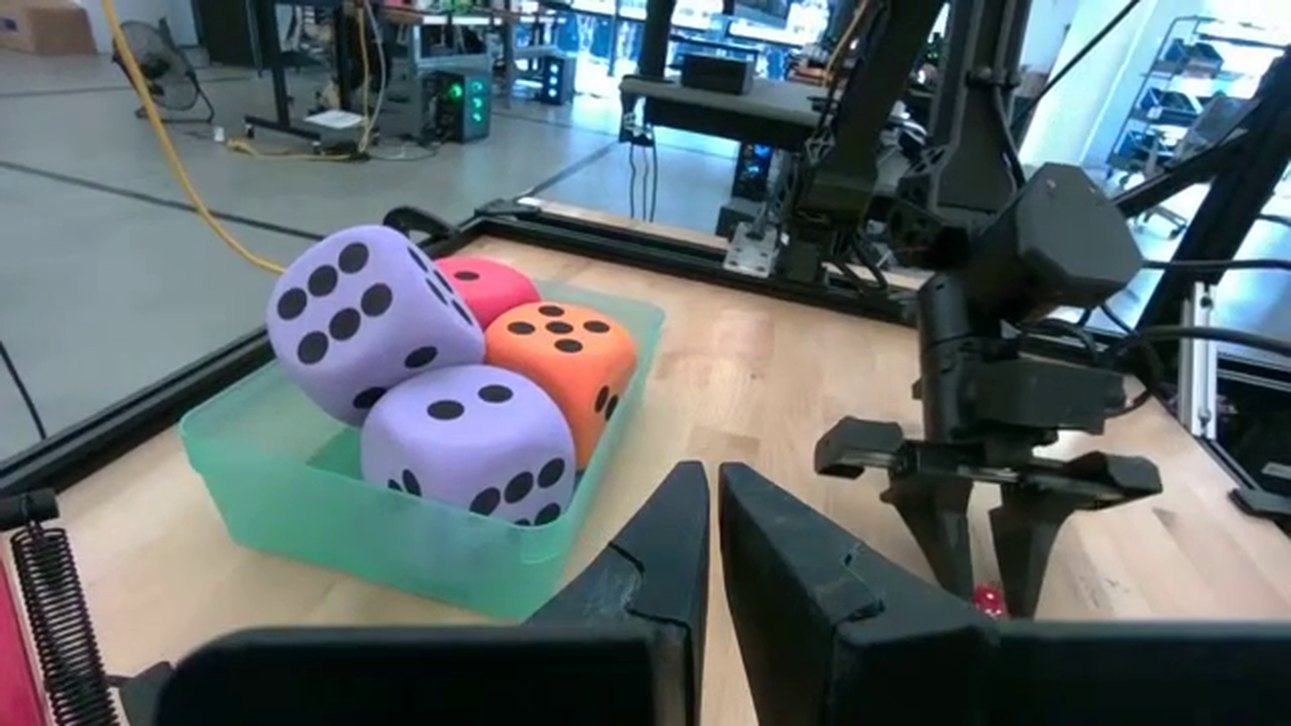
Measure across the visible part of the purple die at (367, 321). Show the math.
Physical size ≈ 8.1 cm
Edges: (325, 238), (399, 382)
Apparent size = √((399 - 325)² + (382 - 238)²) = 162 px
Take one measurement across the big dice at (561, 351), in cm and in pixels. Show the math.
Physical size ≈ 8.7 cm
Edges: (523, 307), (612, 411)
Apparent size = √((612 - 523)² + (411 - 307)²) = 137 px
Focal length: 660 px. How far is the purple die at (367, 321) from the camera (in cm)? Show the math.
Depth = focal length · physical size / apparent size = 660 · 8.1 / 162 = 33.0 cm
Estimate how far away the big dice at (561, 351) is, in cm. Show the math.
Depth = focal length · physical size / apparent size = 660 · 8.7 / 137 = 41.9 cm
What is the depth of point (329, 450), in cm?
38.1
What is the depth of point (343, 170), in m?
3.555
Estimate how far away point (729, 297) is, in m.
0.700
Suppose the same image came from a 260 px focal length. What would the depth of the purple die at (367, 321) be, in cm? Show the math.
Depth = focal length · physical size / apparent size = 260 · 8.1 / 162 = 13.0 cm
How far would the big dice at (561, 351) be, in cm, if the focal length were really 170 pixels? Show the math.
Depth = focal length · physical size / apparent size = 170 · 8.7 / 137 = 10.8 cm
